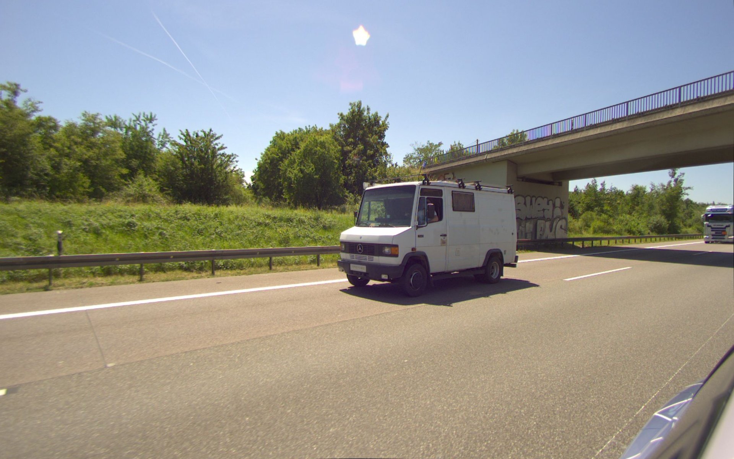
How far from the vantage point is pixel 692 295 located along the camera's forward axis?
8221mm

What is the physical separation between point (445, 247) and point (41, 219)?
42.9 ft

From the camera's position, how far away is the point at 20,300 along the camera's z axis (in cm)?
754

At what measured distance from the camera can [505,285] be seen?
373 inches

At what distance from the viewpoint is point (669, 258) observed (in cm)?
1760

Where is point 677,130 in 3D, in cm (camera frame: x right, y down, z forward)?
(1590, -459, 1915)

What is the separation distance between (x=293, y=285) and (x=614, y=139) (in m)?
21.2

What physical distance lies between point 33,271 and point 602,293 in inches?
578

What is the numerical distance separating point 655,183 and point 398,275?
79845 mm

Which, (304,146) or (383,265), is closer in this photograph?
(383,265)

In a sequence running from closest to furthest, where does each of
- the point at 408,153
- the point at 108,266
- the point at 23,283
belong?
the point at 23,283, the point at 108,266, the point at 408,153

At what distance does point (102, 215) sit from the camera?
14.6 meters

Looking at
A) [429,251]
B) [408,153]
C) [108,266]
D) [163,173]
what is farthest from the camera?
[408,153]

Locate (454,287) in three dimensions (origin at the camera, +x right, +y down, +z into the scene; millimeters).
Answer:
(2243, 1457, 9227)

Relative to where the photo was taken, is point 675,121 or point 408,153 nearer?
point 675,121

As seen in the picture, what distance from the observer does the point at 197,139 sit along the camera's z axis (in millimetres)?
31313

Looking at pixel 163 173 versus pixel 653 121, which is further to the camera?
pixel 163 173

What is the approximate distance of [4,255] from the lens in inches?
421

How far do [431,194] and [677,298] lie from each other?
18.0 feet

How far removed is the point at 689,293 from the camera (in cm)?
849

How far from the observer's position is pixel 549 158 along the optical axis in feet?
87.9

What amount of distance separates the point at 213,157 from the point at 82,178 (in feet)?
35.6

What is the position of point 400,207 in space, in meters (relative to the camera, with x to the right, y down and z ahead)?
(1.05, -0.48, 10.43)
